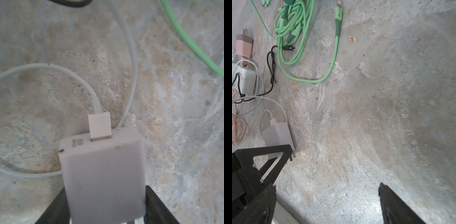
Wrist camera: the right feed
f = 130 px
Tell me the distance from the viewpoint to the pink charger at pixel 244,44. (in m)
Around 0.315 meters

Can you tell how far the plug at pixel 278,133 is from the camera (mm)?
Around 218 millimeters

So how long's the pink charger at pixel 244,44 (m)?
Around 0.068 meters

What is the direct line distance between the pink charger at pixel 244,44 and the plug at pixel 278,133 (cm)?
Around 25.5 centimeters

